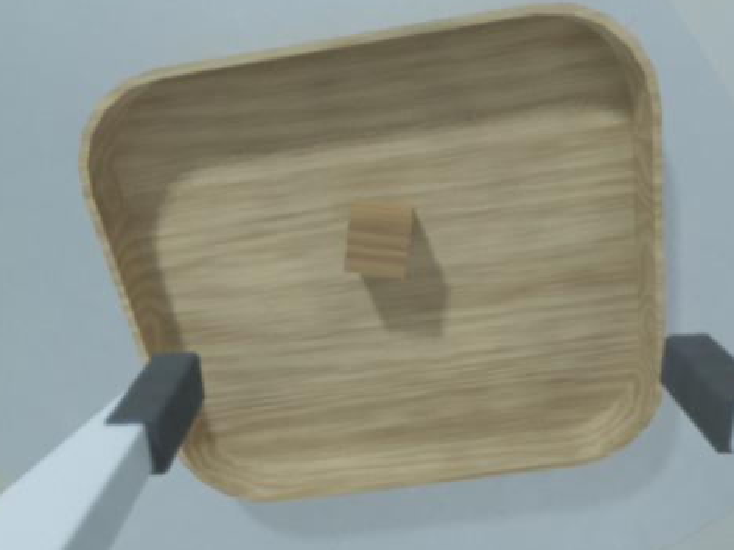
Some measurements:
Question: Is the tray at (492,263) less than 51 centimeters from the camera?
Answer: yes

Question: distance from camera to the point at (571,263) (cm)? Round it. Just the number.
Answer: 25

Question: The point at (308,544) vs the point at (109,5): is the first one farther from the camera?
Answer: yes

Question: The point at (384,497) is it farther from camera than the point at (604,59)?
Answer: yes

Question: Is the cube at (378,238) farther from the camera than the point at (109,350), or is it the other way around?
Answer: point at (109,350)

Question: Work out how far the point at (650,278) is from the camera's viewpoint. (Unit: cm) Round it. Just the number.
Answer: 24

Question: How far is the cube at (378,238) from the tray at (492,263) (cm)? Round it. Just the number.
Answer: 5

